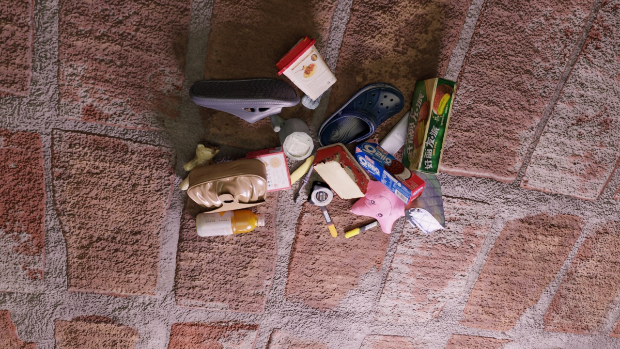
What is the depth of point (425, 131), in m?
1.124
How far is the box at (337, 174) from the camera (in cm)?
120.2
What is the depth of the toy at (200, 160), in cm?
117.9
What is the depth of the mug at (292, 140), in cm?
115.1
